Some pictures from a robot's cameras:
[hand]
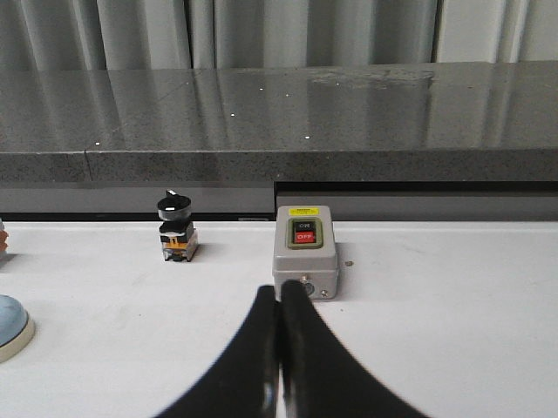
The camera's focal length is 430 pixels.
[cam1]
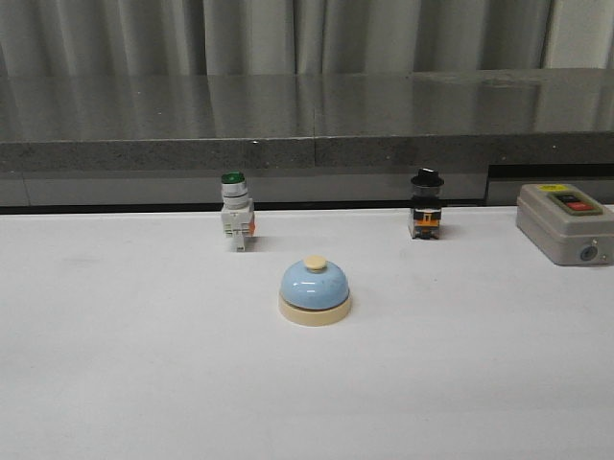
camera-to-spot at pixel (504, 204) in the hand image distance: 51.0 cm
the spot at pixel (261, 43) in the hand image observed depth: 107.7 cm
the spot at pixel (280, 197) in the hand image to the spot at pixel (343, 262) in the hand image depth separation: 7.8 cm
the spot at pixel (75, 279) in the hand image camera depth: 44.0 cm
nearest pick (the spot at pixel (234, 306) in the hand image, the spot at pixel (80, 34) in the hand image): the spot at pixel (234, 306) in the hand image
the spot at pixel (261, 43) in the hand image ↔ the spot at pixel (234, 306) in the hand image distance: 83.7 cm
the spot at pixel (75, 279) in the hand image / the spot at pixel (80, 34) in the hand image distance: 80.9 cm
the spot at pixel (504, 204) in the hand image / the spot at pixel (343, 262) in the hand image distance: 21.6 cm
